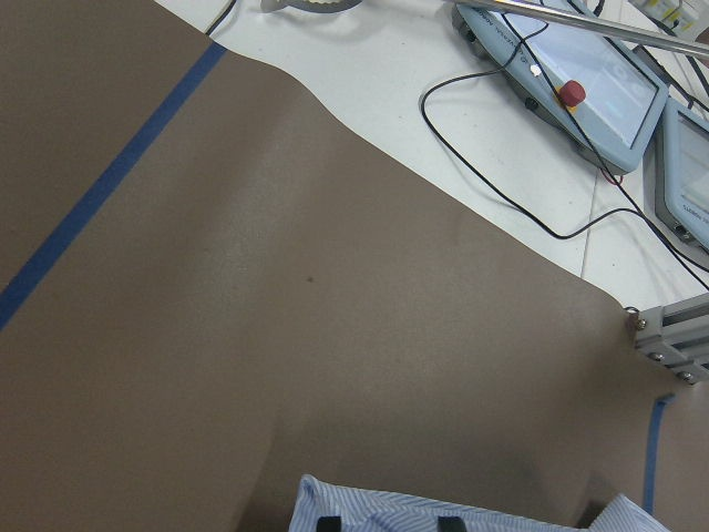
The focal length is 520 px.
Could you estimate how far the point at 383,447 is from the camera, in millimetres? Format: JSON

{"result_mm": 283}

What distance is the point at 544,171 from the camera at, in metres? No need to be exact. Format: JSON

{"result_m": 0.60}

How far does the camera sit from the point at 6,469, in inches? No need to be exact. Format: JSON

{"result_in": 8}

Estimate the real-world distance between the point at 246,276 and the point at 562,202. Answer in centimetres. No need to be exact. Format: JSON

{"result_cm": 44}

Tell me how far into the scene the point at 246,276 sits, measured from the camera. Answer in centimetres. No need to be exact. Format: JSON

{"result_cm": 29}

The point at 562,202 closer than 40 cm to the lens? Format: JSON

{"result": false}

